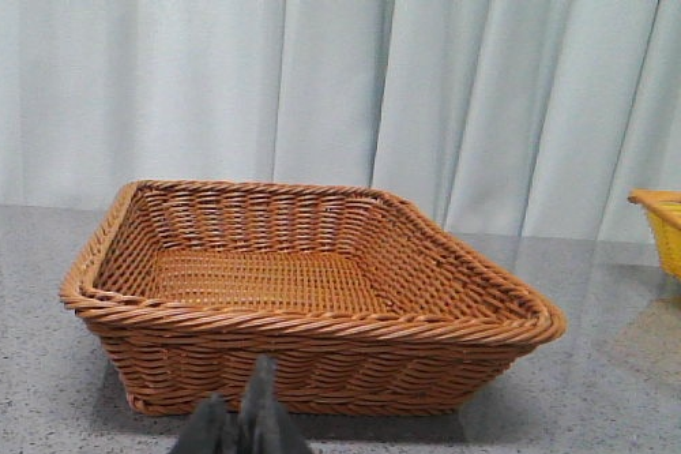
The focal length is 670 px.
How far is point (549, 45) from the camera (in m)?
0.75
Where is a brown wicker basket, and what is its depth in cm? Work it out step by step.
Location: (315, 359)
Endpoints: (60, 298), (545, 298)
Span in the image = 545 − 60 = 485 px
Real span ≈ 24.0 cm
Depth = focal length × real span / span in the image = 670 × 24.0 / 485 = 33.2 cm
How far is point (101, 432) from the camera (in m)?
0.32
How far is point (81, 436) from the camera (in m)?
0.31
